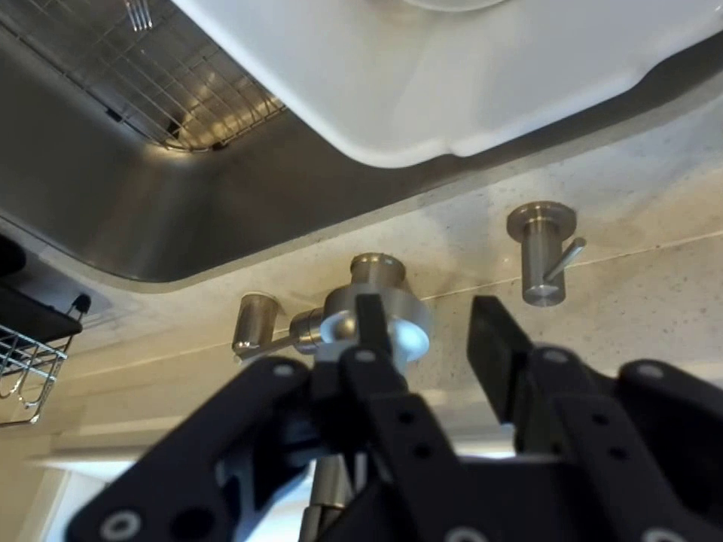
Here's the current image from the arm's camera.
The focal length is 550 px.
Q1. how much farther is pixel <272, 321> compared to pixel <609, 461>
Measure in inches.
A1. 20.8 in

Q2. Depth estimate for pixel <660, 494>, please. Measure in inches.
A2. 3.2 in

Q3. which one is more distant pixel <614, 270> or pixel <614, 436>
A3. pixel <614, 270>

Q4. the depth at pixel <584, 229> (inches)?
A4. 17.9 in

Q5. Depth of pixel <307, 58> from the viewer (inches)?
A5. 16.5 in

